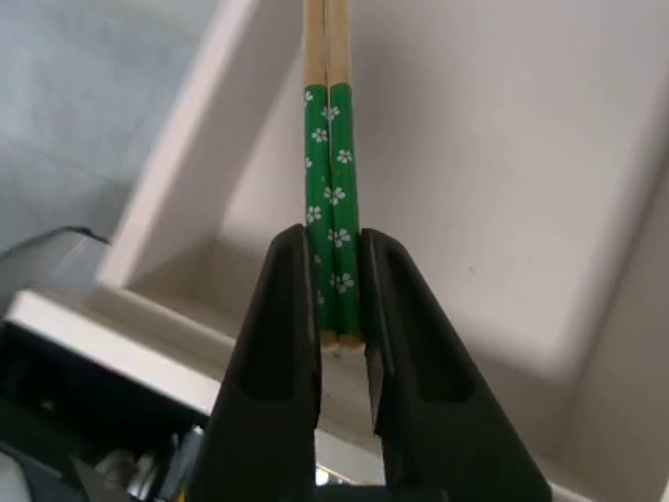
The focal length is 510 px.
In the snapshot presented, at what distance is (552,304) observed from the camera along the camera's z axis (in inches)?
16.91

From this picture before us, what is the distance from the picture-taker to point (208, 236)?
42.1cm

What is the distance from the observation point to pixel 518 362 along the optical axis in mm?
427

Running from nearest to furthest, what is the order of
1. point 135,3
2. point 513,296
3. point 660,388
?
point 660,388 < point 513,296 < point 135,3

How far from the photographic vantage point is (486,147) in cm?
44.0

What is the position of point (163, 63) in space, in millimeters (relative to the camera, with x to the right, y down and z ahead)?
(-291, -318, 851)

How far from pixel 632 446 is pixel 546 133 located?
24.5 centimetres

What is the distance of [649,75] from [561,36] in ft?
0.250

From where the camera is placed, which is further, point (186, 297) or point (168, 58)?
point (168, 58)

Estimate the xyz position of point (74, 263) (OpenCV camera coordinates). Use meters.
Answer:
(-0.320, 0.015, 0.605)

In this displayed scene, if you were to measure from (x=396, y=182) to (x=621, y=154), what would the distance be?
0.182 meters

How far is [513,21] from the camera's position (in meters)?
0.448

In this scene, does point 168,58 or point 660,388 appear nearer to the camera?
point 660,388

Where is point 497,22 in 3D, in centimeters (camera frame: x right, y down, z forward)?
(13.8, -19.4, 44.8)

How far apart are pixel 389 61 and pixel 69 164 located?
2.097ft

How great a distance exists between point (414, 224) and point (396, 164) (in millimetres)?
53

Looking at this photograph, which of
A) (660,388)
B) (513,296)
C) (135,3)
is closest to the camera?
(660,388)

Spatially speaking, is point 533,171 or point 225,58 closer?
point 225,58

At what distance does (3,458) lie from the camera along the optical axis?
0.358 m

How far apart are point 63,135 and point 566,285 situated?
2.669 ft

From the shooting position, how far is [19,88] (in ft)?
2.834

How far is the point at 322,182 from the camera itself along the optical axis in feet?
0.450

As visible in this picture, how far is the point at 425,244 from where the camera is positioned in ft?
1.438
